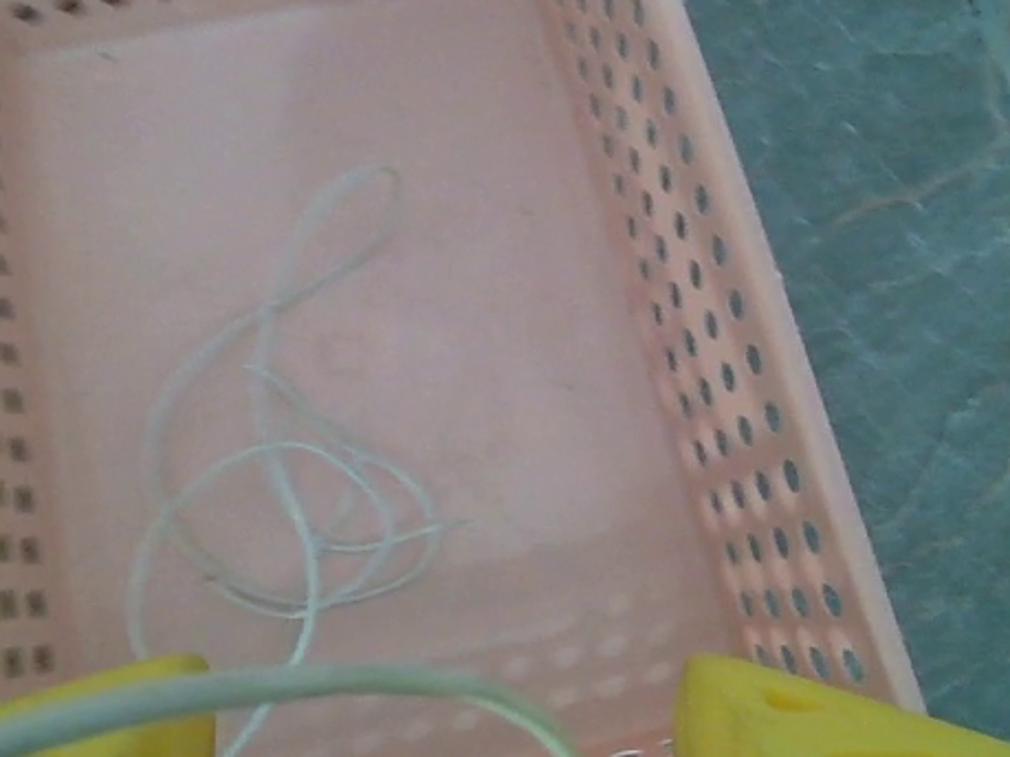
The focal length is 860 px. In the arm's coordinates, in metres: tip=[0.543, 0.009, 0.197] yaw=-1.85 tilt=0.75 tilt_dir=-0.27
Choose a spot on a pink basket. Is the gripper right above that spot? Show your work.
Pink basket: at (733, 423)
Going straight down, the gripper lands at: (450, 658)
Error right in the image ≈ 0.075 m
Error up in the image ≈ 0.060 m
Image right, in the arm's axes = (cos(yaw), sin(yaw)) = (cos(-1.85), sin(-1.85)) = (-0.276, -0.961)
Image up, in the arm's axes = (-sin(yaw), cos(yaw)) = (0.961, -0.276)
Move = error right × image right + error up × image up = 0.075 × (-0.276, -0.961) + 0.060 × (0.961, -0.276) = (0.037, -0.089) m
New position = tip + move = (0.543, 0.009) + (0.037, -0.089) = (0.580, -0.080) m
Distance to move = √(0.037² + (-0.089)²) = 0.096 m
Lined up (within 0.02 m)? 0.096 ≥ 0.02, so no
